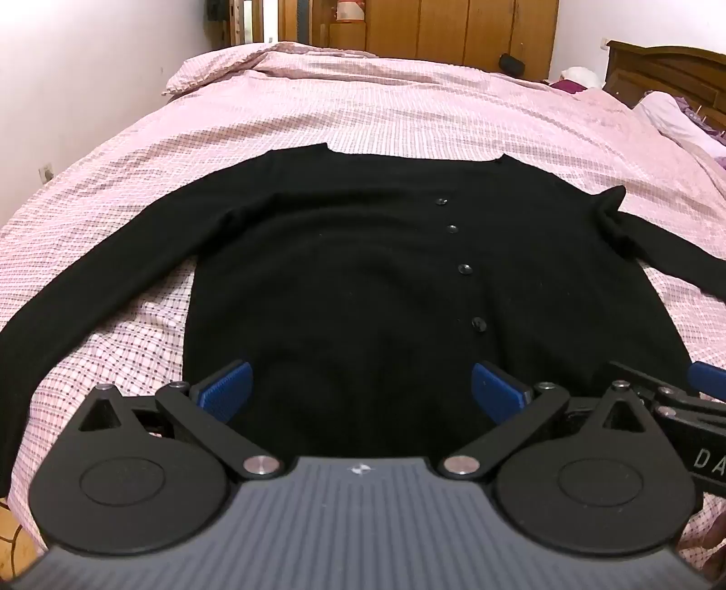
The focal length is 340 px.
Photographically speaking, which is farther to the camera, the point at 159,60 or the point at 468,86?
the point at 159,60

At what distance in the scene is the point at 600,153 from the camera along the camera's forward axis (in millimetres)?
587

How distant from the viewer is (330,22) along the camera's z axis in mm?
2362

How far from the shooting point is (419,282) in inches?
10.04

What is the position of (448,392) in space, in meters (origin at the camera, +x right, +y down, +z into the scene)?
(0.051, 0.062, 0.191)

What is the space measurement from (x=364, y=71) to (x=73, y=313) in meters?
1.050

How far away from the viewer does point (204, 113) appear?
0.617m

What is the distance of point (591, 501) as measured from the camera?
1.63 inches

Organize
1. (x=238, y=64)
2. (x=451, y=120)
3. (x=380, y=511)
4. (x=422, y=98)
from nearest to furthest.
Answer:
(x=380, y=511) < (x=451, y=120) < (x=422, y=98) < (x=238, y=64)

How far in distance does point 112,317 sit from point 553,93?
5.518 feet

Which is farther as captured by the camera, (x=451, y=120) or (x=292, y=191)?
(x=451, y=120)

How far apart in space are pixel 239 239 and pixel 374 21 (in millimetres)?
2849

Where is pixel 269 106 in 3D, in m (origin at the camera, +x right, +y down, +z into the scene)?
(-0.198, -0.389, 0.638)

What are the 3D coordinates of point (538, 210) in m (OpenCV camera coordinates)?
(0.203, -0.089, 0.349)

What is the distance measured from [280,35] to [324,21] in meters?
0.425

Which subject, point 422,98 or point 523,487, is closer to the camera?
point 523,487

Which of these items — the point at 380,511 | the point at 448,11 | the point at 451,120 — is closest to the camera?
the point at 380,511

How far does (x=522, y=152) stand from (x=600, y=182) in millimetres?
148

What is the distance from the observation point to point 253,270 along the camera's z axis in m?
0.255

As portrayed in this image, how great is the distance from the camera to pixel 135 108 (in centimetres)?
160.0

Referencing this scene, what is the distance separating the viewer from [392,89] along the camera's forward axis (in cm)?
81.8

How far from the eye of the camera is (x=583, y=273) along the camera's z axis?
0.894ft

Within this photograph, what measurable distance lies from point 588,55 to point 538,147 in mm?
2366
